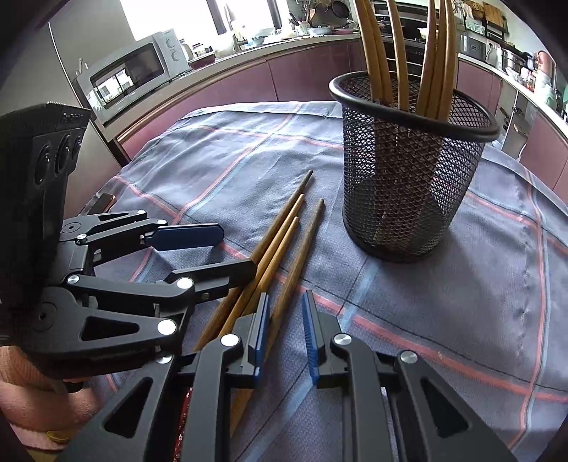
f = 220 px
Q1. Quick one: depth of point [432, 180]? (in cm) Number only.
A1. 7.6

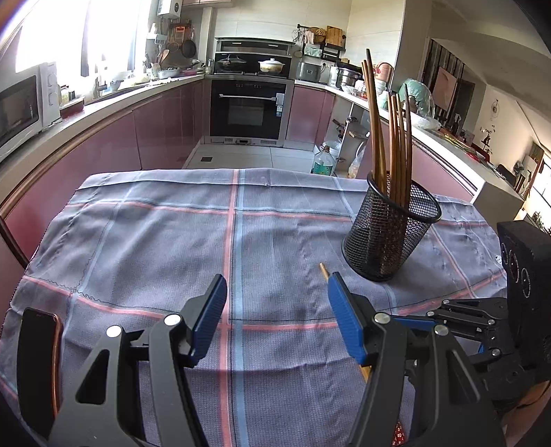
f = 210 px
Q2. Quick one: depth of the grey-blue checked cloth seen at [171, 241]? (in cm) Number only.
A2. 22.1

